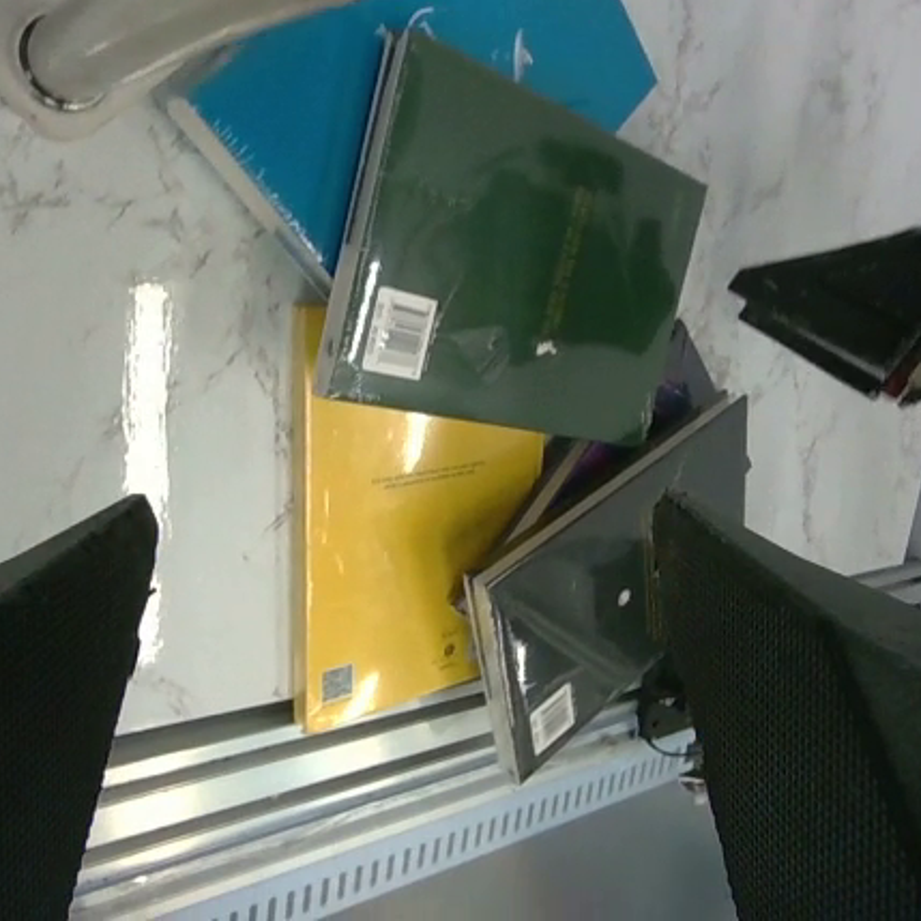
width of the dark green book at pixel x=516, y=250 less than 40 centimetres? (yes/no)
Yes.
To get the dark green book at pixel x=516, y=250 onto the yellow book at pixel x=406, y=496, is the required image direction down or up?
Down.
